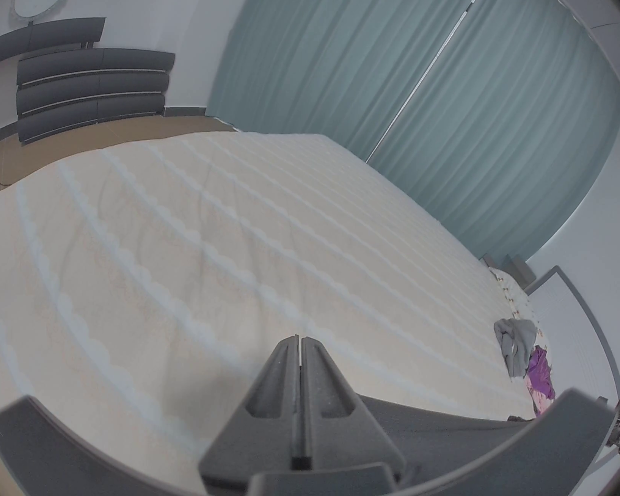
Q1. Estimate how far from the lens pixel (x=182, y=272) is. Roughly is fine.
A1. about 7 inches

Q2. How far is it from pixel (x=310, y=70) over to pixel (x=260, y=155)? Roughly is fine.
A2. about 53 inches

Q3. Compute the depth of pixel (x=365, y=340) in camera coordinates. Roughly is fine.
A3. about 9 inches

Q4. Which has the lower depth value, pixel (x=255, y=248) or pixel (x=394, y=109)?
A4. pixel (x=255, y=248)

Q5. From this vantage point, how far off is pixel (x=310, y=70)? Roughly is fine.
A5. about 46 inches

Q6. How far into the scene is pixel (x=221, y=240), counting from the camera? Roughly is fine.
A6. about 9 inches

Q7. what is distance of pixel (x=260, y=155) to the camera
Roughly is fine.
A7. about 18 inches

